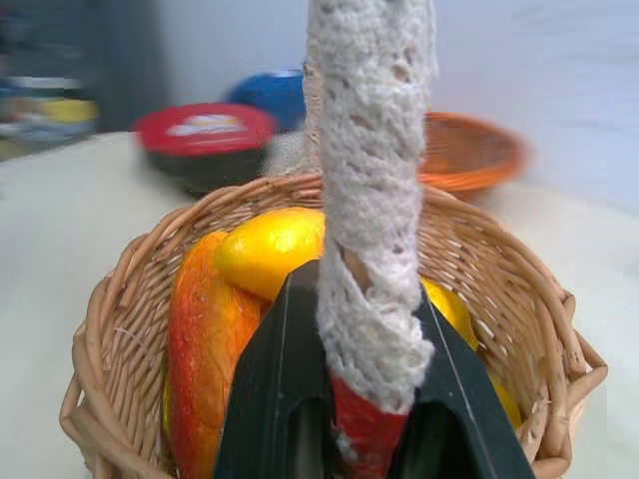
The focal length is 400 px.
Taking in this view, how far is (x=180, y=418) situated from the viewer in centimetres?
13.9

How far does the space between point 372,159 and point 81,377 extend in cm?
13.2

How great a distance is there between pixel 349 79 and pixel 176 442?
13.5 cm

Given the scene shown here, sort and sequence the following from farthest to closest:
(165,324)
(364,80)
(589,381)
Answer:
1. (165,324)
2. (589,381)
3. (364,80)

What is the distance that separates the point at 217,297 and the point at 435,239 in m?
0.135

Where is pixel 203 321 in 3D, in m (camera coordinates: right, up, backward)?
(-0.043, -0.032, -0.153)

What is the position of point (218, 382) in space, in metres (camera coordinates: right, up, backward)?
(-0.034, -0.050, -0.138)

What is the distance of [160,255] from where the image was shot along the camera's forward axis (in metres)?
0.192

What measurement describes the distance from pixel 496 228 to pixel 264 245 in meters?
0.125

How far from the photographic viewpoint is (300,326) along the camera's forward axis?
67 millimetres

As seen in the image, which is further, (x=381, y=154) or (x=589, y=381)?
(x=589, y=381)

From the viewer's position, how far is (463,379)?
0.062 m

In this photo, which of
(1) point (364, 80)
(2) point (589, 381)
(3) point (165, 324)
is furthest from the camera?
(3) point (165, 324)

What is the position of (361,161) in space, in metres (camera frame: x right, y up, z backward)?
(0.007, 0.011, -0.058)

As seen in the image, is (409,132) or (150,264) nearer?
(409,132)

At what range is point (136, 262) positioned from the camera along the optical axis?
6.63 inches

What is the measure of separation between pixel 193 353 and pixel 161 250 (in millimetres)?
68

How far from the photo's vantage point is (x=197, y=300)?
16.2 cm

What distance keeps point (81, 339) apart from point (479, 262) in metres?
0.190

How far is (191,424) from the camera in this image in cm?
13.6

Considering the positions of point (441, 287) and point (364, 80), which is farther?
point (441, 287)

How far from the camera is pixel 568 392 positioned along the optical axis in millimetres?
124

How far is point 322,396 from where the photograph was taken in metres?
0.057
